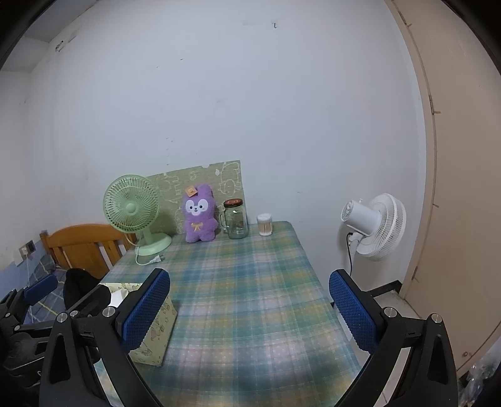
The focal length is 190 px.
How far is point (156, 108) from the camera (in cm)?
64.1
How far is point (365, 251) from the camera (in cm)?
66.4
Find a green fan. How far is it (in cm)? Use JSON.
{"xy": [131, 201], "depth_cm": 56.7}
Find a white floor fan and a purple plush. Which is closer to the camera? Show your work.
White floor fan: pixel (378, 224), depth ≈ 63.0 cm
Purple plush: pixel (200, 225), depth ≈ 71.2 cm
Comparison: 63.0 < 71.2
Closer to the camera: white floor fan
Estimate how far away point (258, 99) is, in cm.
65.4
